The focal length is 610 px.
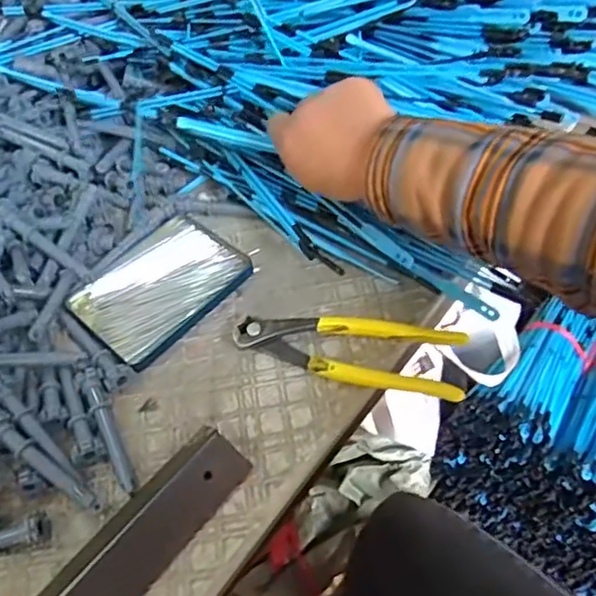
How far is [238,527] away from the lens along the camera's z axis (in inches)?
14.83

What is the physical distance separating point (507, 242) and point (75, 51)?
0.487m

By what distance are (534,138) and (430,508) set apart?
38.9 centimetres

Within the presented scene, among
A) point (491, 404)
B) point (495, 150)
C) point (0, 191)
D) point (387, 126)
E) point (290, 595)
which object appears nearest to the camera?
point (495, 150)

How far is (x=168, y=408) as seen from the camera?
434 mm

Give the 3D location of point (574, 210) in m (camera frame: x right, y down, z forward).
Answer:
(0.136, -0.043, 0.297)

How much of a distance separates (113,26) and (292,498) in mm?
498

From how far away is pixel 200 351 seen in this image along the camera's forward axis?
456 millimetres

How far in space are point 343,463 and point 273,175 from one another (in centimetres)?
61.7

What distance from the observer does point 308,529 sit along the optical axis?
1031mm

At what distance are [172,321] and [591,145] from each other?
31.4 cm

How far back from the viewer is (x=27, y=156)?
0.545 metres

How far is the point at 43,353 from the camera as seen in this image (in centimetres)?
45.5

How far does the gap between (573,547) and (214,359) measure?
0.713m

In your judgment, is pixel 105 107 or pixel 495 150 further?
pixel 105 107

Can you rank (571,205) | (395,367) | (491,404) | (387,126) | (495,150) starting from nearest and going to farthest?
(571,205)
(495,150)
(387,126)
(395,367)
(491,404)

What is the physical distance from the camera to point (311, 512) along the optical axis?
1032mm

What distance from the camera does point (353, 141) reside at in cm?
40.2

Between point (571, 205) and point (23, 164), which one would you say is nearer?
point (571, 205)

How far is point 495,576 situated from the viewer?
54.7 cm

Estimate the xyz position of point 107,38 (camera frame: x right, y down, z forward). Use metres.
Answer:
(-0.191, -0.260, 0.607)

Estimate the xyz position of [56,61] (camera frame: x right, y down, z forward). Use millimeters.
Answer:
(-239, -234, 601)

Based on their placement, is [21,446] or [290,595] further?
[290,595]
